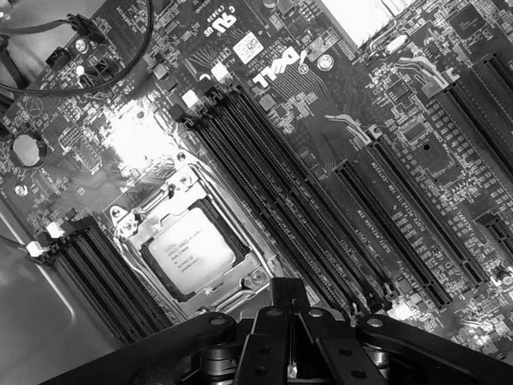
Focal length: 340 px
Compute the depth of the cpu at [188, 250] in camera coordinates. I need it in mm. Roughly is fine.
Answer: 196 millimetres
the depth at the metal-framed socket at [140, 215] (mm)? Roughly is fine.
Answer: 203 millimetres
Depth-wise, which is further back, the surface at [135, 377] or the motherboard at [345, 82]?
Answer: The motherboard at [345, 82]
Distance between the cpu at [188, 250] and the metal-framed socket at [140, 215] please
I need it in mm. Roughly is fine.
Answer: 36 millimetres
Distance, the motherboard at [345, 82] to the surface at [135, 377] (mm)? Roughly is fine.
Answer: 157 millimetres
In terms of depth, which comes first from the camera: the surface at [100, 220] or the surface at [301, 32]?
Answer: The surface at [301, 32]
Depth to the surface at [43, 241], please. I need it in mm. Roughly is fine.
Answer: 203 millimetres
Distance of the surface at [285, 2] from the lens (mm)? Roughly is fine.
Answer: 173 millimetres
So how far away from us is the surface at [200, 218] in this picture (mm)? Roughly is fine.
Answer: 193 millimetres
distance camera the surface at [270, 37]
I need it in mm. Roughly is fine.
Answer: 180 millimetres
